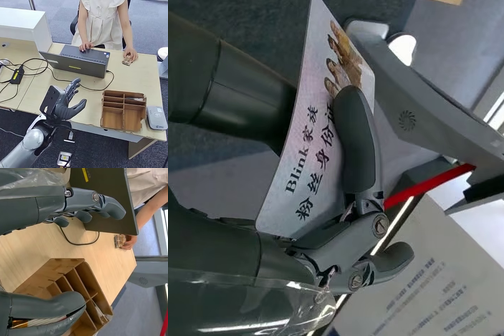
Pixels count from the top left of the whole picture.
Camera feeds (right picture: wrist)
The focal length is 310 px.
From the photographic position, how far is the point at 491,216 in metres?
3.181

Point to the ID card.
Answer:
(316, 139)

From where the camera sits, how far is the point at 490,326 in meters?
2.745

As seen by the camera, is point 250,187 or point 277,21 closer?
point 277,21

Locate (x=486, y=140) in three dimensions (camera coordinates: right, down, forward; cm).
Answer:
(57.5, -10.7, 113.9)

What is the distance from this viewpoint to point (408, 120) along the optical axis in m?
1.296

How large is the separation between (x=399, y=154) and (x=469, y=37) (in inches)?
44.55

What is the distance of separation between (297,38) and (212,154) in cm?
61.4

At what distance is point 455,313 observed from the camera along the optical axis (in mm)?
2964

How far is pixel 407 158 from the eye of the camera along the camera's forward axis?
3064mm

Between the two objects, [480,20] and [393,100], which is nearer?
[393,100]

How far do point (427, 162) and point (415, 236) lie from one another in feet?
2.867

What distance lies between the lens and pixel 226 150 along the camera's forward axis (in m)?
1.432

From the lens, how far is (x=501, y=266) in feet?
8.662

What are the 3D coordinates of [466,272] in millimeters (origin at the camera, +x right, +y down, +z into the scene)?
(1250, 1002, 2849)

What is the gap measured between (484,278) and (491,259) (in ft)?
0.678

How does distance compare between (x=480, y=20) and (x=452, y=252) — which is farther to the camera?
(x=452, y=252)

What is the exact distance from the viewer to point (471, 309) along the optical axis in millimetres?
2855
